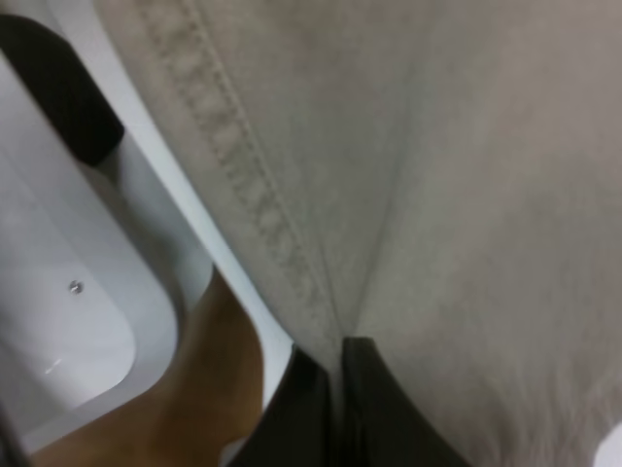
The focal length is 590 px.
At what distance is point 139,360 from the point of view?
1.457 feet

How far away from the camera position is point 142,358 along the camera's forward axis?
1.458ft

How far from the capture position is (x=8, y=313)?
398mm

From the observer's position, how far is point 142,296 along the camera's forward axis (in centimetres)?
40.7

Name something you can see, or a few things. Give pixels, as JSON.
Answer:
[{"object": "cloth", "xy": [466, 194]}]
